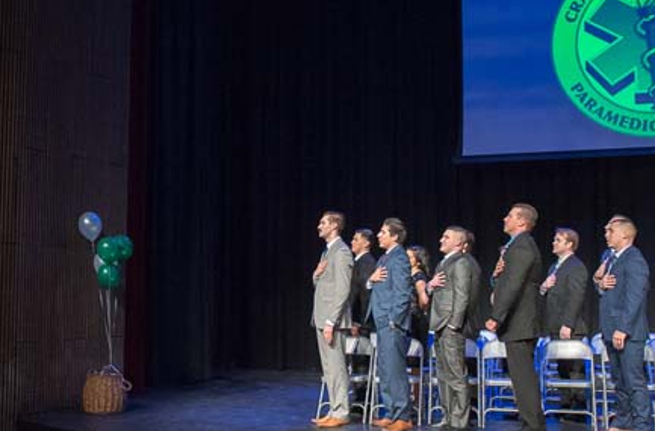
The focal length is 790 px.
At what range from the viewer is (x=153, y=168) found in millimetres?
8175

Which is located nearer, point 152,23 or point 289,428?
point 289,428

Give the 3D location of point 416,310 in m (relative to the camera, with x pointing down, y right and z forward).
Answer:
(0.72, 0.67, 5.99)

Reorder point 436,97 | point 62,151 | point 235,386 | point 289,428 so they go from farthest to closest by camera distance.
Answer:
point 436,97 > point 235,386 > point 62,151 > point 289,428

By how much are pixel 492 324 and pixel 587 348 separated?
833mm

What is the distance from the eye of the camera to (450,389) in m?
5.15

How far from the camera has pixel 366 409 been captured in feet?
18.4

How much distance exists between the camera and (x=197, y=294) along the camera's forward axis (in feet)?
28.2

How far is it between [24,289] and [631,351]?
13.8 feet

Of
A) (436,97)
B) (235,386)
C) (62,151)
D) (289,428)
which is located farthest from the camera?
(436,97)

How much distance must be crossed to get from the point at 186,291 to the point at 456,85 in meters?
3.75

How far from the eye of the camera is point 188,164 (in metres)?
8.70

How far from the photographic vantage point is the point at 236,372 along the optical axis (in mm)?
9186

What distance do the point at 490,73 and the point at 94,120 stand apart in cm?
417

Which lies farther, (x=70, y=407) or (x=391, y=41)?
(x=391, y=41)

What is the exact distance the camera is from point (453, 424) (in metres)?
5.13

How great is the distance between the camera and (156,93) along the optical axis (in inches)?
325

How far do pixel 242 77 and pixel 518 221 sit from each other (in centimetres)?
595

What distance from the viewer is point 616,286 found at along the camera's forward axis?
4.97 metres

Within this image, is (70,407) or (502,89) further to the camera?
(502,89)

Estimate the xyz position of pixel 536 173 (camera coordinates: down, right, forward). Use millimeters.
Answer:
(-459, 2283, 8869)

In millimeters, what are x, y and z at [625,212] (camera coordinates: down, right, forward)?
(-25, 3137, 8566)

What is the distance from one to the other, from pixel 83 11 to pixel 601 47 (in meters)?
4.88
